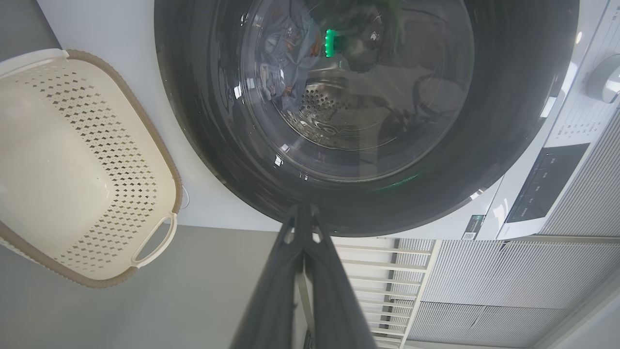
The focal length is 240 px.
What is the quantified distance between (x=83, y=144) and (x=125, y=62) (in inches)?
6.76

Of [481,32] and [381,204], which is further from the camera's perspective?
[381,204]

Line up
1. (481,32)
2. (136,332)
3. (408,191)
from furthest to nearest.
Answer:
(136,332)
(408,191)
(481,32)

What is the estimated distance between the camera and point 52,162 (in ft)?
1.150

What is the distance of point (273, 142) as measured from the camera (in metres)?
0.376

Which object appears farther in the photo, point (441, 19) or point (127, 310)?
point (127, 310)

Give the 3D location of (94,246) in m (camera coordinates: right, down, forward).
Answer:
(-0.345, 0.125, 0.363)

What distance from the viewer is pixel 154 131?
377mm

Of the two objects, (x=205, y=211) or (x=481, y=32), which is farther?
(x=205, y=211)

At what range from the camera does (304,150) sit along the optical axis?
15.10 inches

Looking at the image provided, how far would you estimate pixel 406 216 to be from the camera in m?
0.351

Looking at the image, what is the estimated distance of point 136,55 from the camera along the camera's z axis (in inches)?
12.65

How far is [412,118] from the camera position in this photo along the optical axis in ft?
1.071

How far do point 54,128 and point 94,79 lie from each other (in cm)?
12.8

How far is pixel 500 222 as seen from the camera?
37.5 centimetres

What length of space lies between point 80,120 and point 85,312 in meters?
0.324

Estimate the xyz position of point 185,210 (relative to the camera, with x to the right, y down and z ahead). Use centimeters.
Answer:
(-26.3, 8.9, 49.7)

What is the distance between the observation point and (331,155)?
0.382 m

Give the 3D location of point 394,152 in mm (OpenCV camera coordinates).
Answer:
(124, -23, 347)

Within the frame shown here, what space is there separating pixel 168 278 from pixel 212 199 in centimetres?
27.0

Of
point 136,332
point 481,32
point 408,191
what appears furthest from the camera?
point 136,332

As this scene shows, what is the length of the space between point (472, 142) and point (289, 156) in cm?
25.1

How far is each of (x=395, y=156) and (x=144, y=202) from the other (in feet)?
1.467
